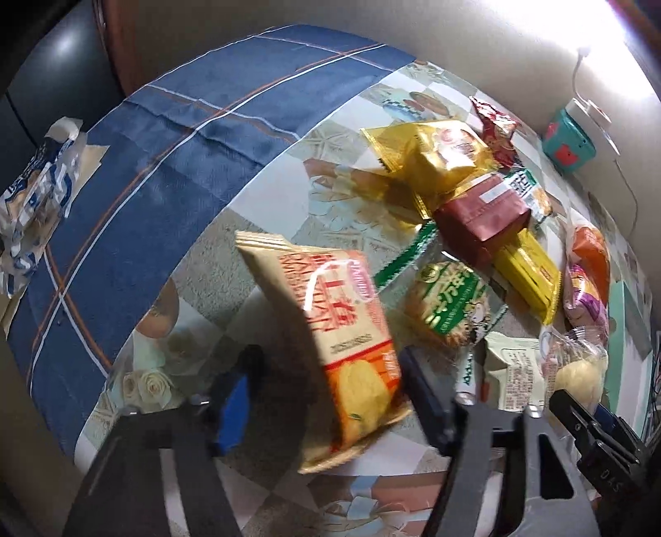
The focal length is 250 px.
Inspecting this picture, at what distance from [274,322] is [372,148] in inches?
5.12

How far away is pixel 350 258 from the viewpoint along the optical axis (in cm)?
11.0

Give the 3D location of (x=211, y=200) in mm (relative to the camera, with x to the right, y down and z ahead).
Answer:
(-78, -56, 151)

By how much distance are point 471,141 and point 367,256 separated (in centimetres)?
12.8

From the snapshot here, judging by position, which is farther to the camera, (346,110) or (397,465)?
(346,110)

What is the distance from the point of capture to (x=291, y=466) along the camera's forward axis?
0.348 feet

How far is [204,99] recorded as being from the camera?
19.1cm

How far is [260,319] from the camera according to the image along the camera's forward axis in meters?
0.131

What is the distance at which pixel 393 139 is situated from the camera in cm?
14.9

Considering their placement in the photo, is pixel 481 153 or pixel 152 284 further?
pixel 481 153

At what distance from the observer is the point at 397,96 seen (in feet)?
0.742

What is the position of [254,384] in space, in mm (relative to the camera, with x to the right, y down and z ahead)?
(-33, 44, 101)

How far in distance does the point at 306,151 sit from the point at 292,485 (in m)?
0.220

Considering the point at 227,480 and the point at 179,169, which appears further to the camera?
the point at 179,169

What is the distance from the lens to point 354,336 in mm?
96

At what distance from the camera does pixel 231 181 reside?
0.157m

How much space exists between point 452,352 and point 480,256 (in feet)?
0.202
